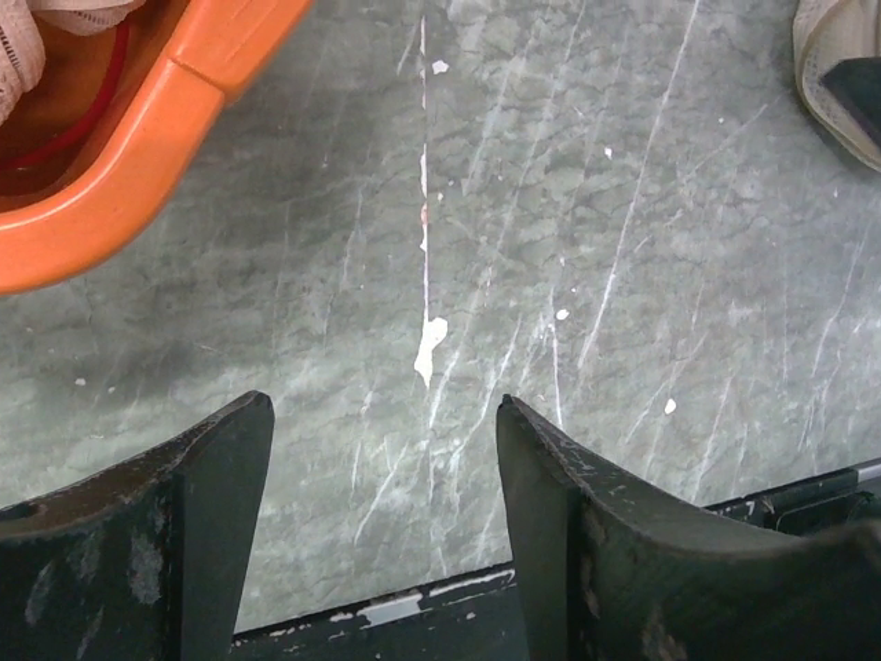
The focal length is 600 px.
- is the laundry bag seen at <839, 39> on the gripper's right side
- yes
- What distance along the pointing axis separates the jaws from the laundry bag seen at <839, 39>?
- roughly 313 mm
- 64 mm forward along the gripper axis — would that still leave it short of the orange bin seen at <142, 165>?
- no
- How far apart sideways are the gripper tips and the orange bin seen at <142, 165>, and in what direction?
- 53 mm left
